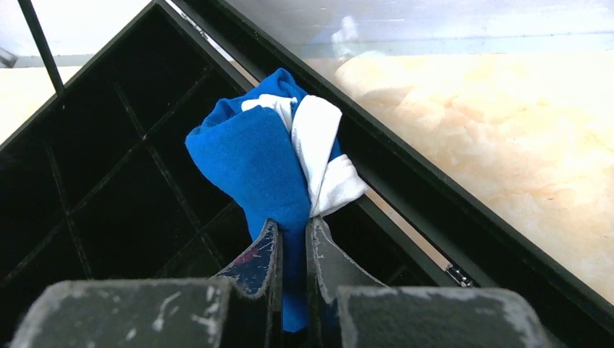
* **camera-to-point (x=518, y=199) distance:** 18.4 centimeters
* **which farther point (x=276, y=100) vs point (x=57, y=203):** point (x=57, y=203)
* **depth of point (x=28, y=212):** 27.7 centimeters
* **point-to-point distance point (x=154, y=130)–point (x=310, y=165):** 14.2 centimeters
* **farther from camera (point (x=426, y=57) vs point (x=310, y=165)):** point (x=426, y=57)
